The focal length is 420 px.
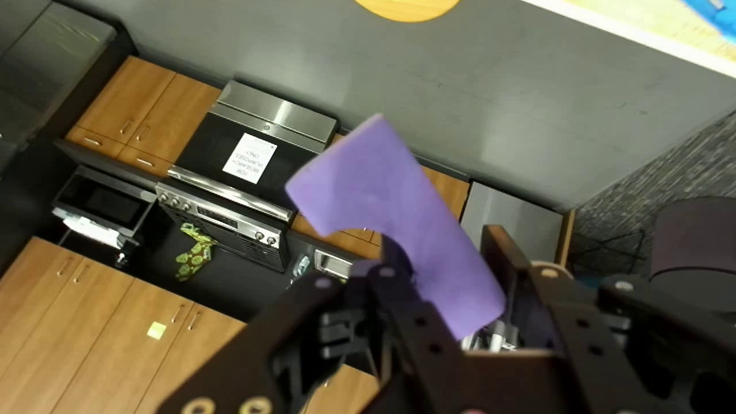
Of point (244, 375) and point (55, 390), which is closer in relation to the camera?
point (244, 375)

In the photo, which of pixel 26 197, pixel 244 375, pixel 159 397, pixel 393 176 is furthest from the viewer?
pixel 26 197

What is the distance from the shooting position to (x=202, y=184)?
2.190 m

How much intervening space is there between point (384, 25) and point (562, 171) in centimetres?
119.4

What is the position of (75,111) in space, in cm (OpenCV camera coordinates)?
(-178.7, -58.7, 257.1)

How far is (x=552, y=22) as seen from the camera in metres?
1.513

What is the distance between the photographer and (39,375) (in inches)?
84.33

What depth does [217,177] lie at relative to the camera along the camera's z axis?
2.226 m

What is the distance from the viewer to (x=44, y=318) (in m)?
2.258

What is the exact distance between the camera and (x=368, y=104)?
232.4cm

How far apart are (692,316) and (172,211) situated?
2.582 m

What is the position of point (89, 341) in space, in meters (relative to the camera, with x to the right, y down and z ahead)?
(-1.465, 0.706, 2.217)

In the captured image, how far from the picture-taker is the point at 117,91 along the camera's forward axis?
2.696 meters

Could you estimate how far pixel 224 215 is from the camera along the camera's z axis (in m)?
2.127

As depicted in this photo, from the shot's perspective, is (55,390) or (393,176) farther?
(55,390)

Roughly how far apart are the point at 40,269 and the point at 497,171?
8.655 ft

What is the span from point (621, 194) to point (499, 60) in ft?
3.529

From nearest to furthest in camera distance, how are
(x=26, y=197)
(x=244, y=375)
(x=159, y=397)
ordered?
(x=244, y=375) → (x=159, y=397) → (x=26, y=197)

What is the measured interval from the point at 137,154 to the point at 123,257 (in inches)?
24.17

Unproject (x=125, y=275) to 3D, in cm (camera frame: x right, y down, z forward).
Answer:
(-136.2, 38.3, 236.8)

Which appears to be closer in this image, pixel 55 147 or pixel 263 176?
pixel 263 176

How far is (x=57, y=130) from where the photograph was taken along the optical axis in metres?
2.489

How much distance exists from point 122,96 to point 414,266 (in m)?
3.074
